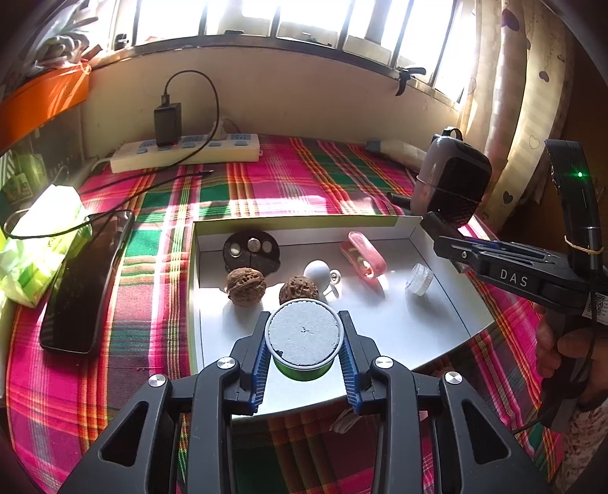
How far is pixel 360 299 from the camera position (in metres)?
0.20

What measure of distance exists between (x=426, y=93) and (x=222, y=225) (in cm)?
60.6

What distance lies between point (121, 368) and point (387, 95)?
63.9cm

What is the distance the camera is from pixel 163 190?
255 mm

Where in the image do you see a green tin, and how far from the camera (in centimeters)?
(303, 342), 9.4 centimeters

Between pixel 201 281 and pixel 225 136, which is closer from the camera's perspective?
pixel 201 281

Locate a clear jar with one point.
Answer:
[419,279]

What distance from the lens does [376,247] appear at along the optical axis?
24.5 centimetres

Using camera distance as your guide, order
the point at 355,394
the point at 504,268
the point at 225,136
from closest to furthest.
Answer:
the point at 355,394
the point at 504,268
the point at 225,136

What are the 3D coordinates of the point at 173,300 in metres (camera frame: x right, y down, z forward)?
(-0.103, 0.033, 0.161)

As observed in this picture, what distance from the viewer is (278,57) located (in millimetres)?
322

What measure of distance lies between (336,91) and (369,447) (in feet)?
1.84

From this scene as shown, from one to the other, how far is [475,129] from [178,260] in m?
0.65

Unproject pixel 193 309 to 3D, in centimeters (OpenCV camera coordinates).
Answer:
(-7.0, 3.3, 13.5)

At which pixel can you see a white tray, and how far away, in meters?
(437,323), 0.190 meters

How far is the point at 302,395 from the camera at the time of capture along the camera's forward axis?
132 millimetres

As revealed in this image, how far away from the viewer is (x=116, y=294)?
0.15 m

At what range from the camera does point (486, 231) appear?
0.37 metres

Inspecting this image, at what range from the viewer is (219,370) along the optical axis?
73 mm

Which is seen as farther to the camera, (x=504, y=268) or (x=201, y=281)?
(x=201, y=281)
